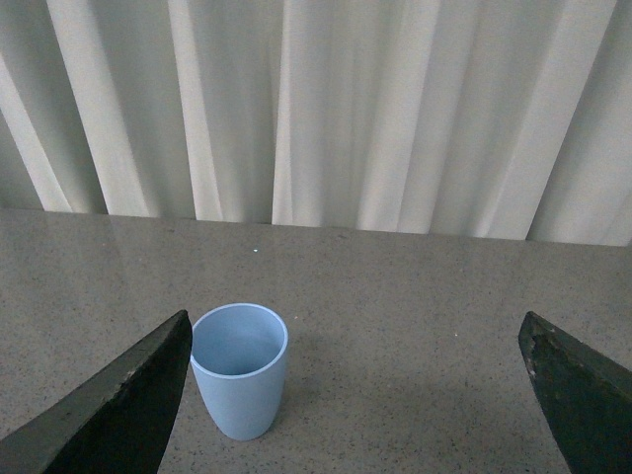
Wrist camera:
> What is the range offset of the surface at (374, 153) behind the surface at (88, 373) in centimetres?
19.4 cm.
> camera-to-surface at (399, 270) minus camera-to-surface at (52, 330) in centimetres?
12.6 cm.
> Checking: how far is the surface at (29, 370) from my camera right now in centimetres?
40.0 cm.
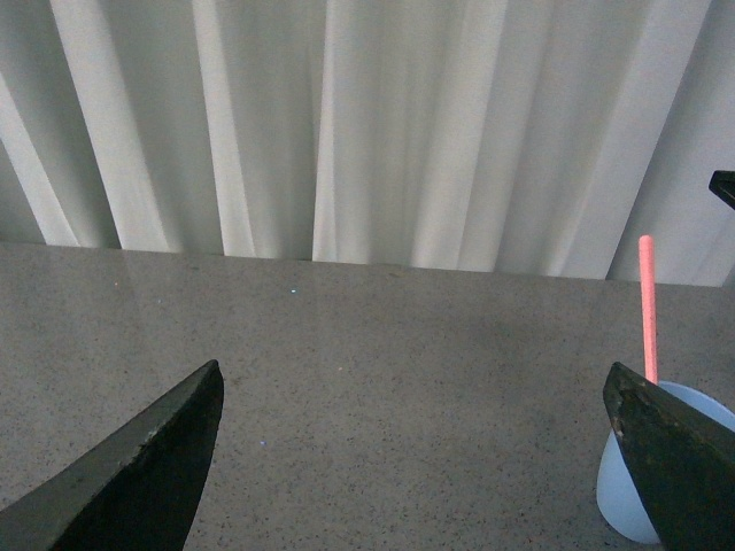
> What is the range offset of the surface at (161, 217) behind the surface at (264, 16) in centimetres?
13.2 cm.
> Checking: how far is the surface at (43, 162) from my camera right now in centimetres?
59.5 cm.
